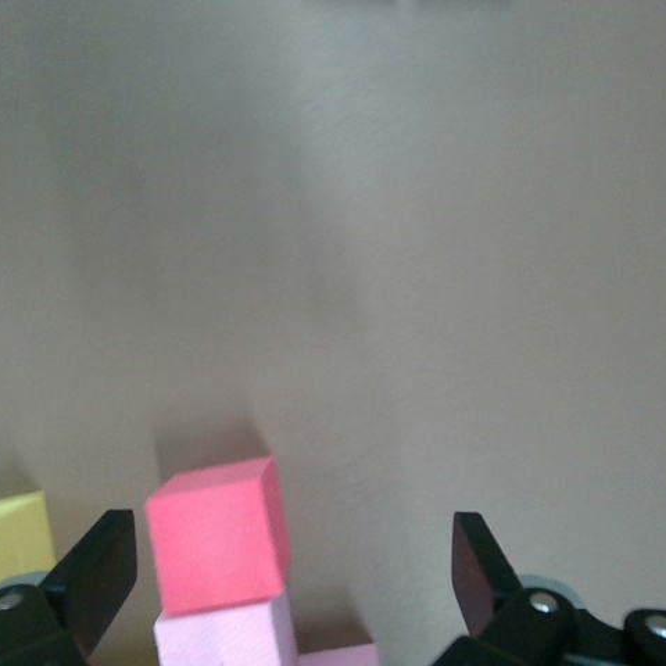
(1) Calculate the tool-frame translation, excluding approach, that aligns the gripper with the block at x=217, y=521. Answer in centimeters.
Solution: left 4.5 cm, down 3.8 cm
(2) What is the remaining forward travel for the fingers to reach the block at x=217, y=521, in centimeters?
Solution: 10.2 cm
